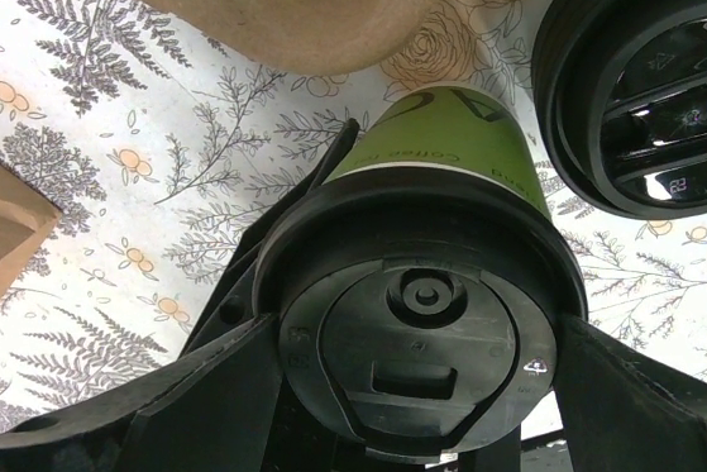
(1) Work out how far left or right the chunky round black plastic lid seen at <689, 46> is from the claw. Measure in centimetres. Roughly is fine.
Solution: right: 8 centimetres
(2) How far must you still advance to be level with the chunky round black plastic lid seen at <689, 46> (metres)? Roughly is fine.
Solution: 0.06 metres
